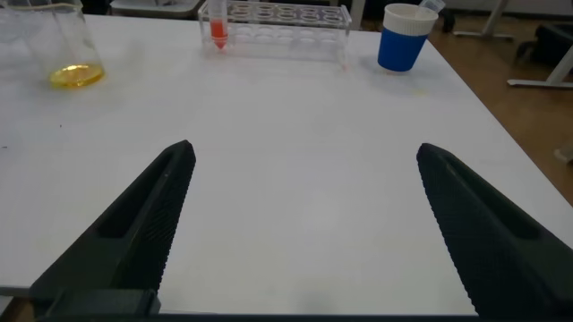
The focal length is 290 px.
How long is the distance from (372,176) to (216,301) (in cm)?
19.8

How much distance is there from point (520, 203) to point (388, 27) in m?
0.30

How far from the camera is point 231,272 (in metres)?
0.23

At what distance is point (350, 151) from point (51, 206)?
12.18 inches

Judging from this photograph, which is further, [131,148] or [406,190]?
[131,148]

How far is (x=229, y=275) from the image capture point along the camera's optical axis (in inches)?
9.11

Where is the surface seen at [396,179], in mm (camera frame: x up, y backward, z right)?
(-16, -314, 121)

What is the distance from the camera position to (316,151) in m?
0.34

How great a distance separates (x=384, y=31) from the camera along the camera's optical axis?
45.5 centimetres

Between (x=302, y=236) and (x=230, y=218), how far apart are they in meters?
0.07

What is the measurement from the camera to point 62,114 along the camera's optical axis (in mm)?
366

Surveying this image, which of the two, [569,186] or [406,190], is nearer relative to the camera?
[406,190]

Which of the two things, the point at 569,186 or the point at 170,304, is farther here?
the point at 569,186

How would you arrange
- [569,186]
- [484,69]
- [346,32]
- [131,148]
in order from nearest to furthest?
[131,148] < [346,32] < [569,186] < [484,69]

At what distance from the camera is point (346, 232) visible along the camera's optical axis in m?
0.27

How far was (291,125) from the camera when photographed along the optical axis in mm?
372

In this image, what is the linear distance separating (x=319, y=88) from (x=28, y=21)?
0.38 metres

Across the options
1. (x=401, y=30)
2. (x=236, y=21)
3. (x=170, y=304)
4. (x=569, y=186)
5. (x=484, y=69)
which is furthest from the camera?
(x=484, y=69)

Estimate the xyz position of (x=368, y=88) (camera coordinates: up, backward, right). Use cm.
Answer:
(11.8, -44.9, 13.1)

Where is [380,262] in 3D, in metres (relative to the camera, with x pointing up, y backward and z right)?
(-0.083, -0.245, 0.082)

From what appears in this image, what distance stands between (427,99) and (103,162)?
437 millimetres

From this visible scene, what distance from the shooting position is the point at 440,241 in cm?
26.3

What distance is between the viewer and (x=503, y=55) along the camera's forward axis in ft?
7.96
